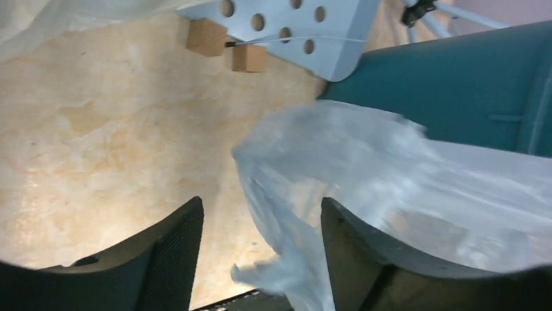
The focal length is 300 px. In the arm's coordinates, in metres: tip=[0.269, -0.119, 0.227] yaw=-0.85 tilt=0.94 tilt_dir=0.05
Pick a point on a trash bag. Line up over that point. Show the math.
Trash bag: at (10, 24)
Where the gripper would land: (129, 155)
Gap right in the image ≈ -0.087 m
Gap up in the image ≈ 0.083 m
Image right, in the arm's axes = (cos(yaw), sin(yaw)) = (cos(-0.85), sin(-0.85)) = (0.660, -0.751)
Image up, in the arm's axes = (-sin(yaw), cos(yaw)) = (0.751, 0.660)
Move = gap right * image right + gap up * image up = -0.087 * (0.660, -0.751) + 0.083 * (0.751, 0.660) = (0.005, 0.120) m
Goal = tip + move = (0.269, -0.119) + (0.005, 0.120) = (0.274, 0.001) m
Distance to move = sqrt(0.005^2 + 0.120^2) = 0.120 m
Lined up to begin with (within 0.02 m)? 0.120 >= 0.02, so no
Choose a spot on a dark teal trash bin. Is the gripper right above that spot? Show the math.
Dark teal trash bin: at (464, 83)
Where the gripper would land: (129, 155)
Gap right in the image ≈ 0.272 m
Gap up in the image ≈ 0.074 m
Image right, in the arm's axes = (cos(yaw), sin(yaw)) = (cos(-0.85), sin(-0.85)) = (0.660, -0.751)
Image up, in the arm's axes = (-sin(yaw), cos(yaw)) = (0.751, 0.660)
Move = gap right * image right + gap up * image up = 0.272 * (0.660, -0.751) + 0.074 * (0.751, 0.660) = (0.235, -0.155) m
Goal = tip + move = (0.269, -0.119) + (0.235, -0.155) = (0.504, -0.274) m
Distance to move = sqrt(0.235^2 + (-0.155)^2) = 0.282 m
Lined up (within 0.02 m)? 0.282 >= 0.02, so no
